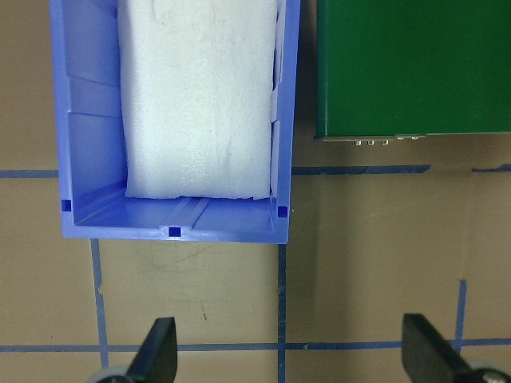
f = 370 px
the blue bin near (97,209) left/right from fingers - 17 cm left
forward distance from the fingertips along the approach axis to the blue bin - 21 cm
measured fingertip distance to the white foam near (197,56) - 33 cm
